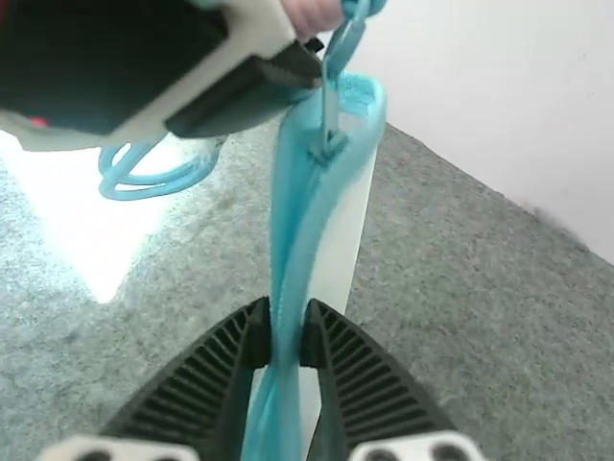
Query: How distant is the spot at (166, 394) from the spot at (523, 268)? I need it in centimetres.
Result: 31.6 centimetres.
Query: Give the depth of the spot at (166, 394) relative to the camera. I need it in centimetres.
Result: 8.9 centimetres.
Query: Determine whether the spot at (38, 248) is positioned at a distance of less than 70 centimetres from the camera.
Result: Yes.
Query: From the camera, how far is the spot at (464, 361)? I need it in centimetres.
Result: 29.1 centimetres.
